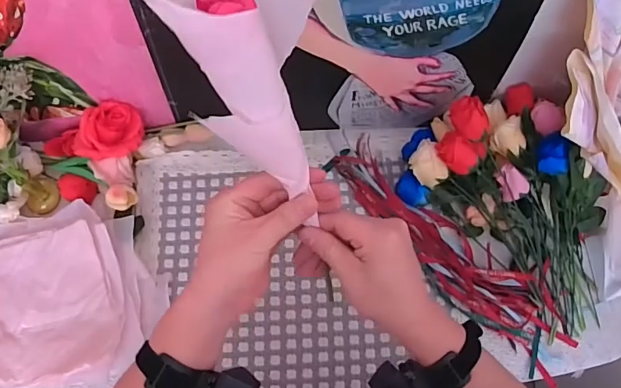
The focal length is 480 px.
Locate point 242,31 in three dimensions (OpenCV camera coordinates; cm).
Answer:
(-3.5, -9.1, 25.9)

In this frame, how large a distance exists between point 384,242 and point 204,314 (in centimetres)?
15.4

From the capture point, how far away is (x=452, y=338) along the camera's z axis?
1.303ft

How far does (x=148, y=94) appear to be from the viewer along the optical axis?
1.964 feet

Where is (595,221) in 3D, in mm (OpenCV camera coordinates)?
(422, 39, 610)

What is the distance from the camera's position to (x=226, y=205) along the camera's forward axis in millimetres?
388

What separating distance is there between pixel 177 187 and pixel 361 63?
31.0cm

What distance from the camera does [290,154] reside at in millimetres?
341

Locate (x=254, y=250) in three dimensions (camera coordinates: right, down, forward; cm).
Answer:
(-4.4, 4.4, 37.8)

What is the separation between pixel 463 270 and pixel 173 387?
42.1cm

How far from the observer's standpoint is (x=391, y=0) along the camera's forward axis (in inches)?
19.07

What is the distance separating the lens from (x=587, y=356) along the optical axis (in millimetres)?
604

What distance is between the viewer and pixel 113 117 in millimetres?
601

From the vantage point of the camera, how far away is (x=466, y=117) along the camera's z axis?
0.580 meters

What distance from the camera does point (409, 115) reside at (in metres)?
0.695
